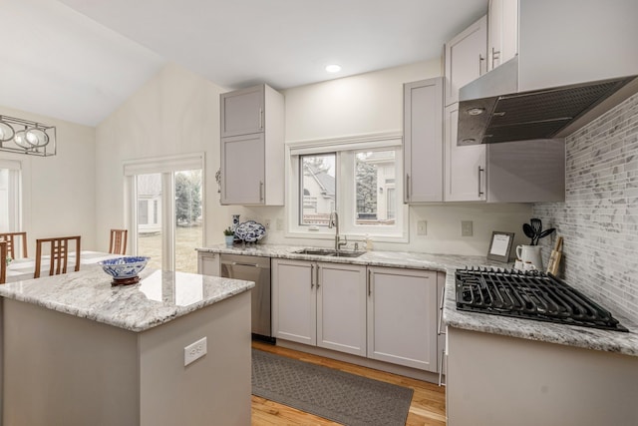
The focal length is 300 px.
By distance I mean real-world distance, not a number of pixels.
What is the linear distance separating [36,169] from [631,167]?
6109 mm

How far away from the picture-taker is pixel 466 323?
1.13 m

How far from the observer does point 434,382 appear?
2.27m

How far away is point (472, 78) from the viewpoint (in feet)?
7.23

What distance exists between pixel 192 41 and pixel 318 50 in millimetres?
1039

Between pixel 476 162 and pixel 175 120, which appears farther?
pixel 175 120

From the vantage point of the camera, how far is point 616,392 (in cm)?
99

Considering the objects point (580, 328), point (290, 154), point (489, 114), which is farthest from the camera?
point (290, 154)

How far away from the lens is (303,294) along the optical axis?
269 centimetres

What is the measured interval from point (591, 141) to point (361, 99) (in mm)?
1974

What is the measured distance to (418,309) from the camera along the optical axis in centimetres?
225

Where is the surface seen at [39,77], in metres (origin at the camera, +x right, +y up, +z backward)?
(-3.60, 1.74, -3.91)

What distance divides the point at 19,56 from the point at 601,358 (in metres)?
5.69

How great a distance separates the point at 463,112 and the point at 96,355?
1.80 metres

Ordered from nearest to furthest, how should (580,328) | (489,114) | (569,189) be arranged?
(580,328) < (489,114) < (569,189)

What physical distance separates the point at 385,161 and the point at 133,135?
392 cm

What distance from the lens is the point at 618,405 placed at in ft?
3.26

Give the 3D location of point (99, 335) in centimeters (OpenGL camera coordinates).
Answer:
(-84, -47, -116)

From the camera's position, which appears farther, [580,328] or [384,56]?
[384,56]

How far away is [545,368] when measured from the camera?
106 centimetres

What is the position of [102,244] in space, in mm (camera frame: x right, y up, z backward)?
(-3560, -524, -4992)

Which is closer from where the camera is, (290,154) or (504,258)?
(504,258)

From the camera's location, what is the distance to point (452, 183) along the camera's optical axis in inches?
92.4
